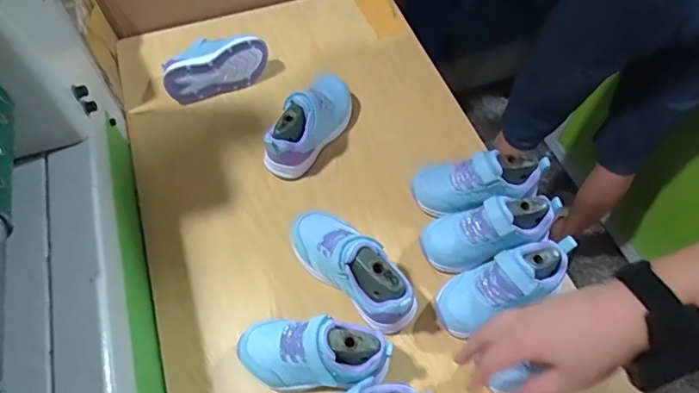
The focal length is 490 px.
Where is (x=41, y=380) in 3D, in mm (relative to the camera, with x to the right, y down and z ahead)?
(-256, 153, 404)

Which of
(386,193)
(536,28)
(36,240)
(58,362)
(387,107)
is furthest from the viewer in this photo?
(536,28)

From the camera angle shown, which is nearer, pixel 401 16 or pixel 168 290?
pixel 168 290

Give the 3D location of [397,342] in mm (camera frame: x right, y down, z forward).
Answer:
(53, 163, 542)

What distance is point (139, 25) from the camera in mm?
807

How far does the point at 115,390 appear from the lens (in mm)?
406

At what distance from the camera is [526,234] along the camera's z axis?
0.552 meters

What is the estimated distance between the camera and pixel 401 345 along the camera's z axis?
539mm

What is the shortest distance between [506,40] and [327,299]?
1.285 metres

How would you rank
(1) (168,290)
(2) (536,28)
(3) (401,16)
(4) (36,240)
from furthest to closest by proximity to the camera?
(2) (536,28)
(3) (401,16)
(1) (168,290)
(4) (36,240)

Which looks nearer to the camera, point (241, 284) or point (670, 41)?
point (241, 284)

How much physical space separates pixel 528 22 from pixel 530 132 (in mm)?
561

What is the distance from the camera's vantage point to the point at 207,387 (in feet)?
1.699

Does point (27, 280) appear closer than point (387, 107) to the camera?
Yes

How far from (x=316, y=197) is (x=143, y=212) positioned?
22.1 centimetres

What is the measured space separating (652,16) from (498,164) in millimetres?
423

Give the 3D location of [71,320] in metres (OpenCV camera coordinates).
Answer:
(-0.248, 0.110, 0.434)

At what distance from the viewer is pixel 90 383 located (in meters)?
0.409

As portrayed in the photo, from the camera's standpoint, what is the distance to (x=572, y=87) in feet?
3.230

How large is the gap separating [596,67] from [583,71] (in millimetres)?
24

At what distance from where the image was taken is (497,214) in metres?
0.541

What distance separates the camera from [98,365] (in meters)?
0.416

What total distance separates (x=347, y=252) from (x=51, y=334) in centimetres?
28.0
